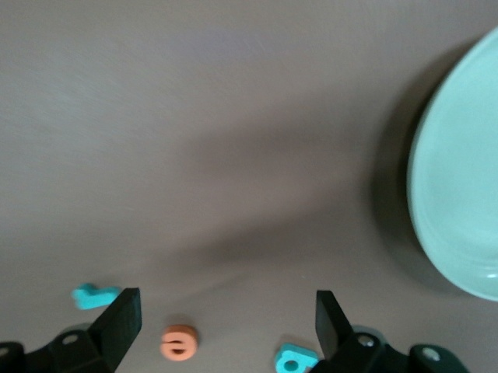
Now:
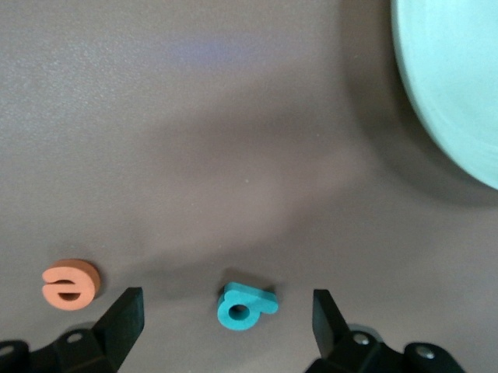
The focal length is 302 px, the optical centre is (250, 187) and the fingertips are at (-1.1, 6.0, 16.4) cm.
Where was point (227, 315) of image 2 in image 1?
[283, 367]
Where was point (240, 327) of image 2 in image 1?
out of view
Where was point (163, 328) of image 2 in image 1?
out of view
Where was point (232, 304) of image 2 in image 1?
[287, 360]
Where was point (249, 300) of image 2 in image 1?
[299, 357]
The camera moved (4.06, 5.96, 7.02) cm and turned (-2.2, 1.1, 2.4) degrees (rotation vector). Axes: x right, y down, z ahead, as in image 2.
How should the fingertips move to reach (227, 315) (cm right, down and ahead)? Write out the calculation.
Match in image 1: (283, 367)
Lens distortion: small
Corrected for the turn = (283, 367) rotated by (2.2, -1.1, -2.4) degrees = (284, 350)
Parallax in x = 284 - 227 = 57 px
Pixels from centre = 284 - 250 = 34 px
Depth = (focal length * move right - pixels from centre * move ahead) / parallax = (302 * 4.06 - 34 * 7.02) / 57 = (1226.12 - 238.68) / 57 = 987.44 / 57 = 17.3 cm
Right of the camera = (x - centre x) * depth / focal length = (227 - 250) * 17.3 / 302 = -1.3 cm
Down from the camera = (y - centre y) * depth / focal length = (315 - 187) * 17.3 / 302 = 7.3 cm
Offset = (right, down, depth) - fingertips = (-1.3, 7.3, 17.3) - (-1.1, 6.0, 16.4) = (-0.2, 1.3, 0.9) cm
Between the fingers? maybe
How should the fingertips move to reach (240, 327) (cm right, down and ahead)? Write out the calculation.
Match in image 1: out of view, so can't triangulate
Depth by eye ≈ 17.0 cm
Right of the camera = (x - centre x) * depth / focal length = (240 - 250) * 17.0 / 302 = -0.6 cm
Down from the camera = (y - centre y) * depth / focal length = (327 - 187) * 17.0 / 302 = 7.9 cm
Offset = (right, down, depth) - fingertips = (-0.6, 7.9, 17.0) - (-1.1, 6.0, 16.4) = (0.5, 1.9, 0.6) cm
Between the fingers? no
